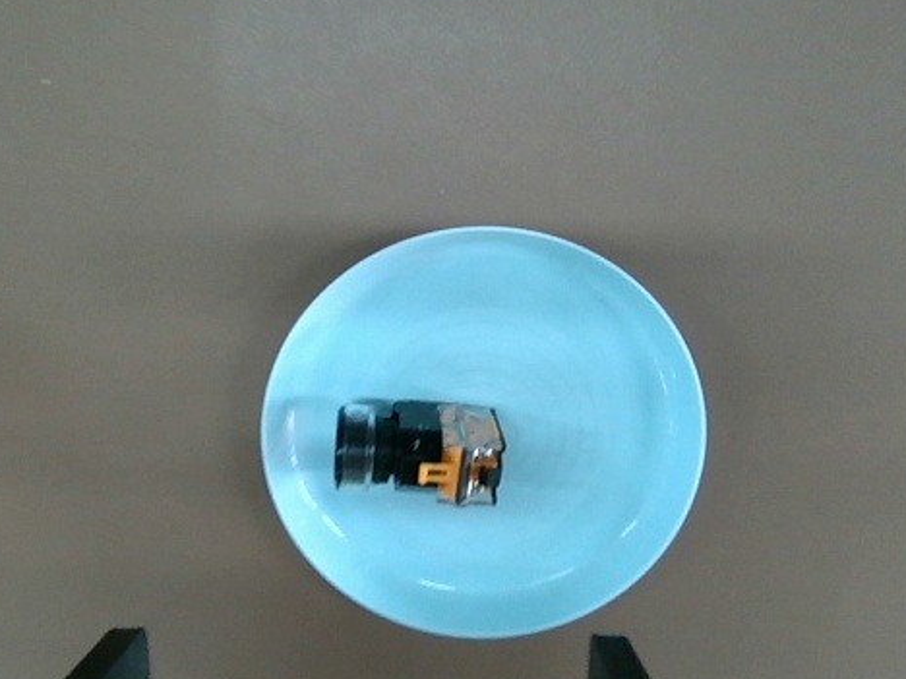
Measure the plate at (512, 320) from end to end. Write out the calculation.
True size ≈ 18.4 cm
Opposite edges: (262, 432), (705, 432)
Size in the image = 705 − 262 = 443 px
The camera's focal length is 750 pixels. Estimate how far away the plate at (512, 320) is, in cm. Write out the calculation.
Distance = focal length × true size ÷ size in the image = 750 × 18.4 ÷ 443 = 31.2 cm
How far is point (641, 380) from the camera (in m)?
0.32
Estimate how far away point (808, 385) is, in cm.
32.0
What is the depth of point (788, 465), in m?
0.33
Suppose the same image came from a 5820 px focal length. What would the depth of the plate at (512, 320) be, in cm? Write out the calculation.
Distance = focal length × true size ÷ size in the image = 5820 × 18.4 ÷ 443 = 241.7 cm
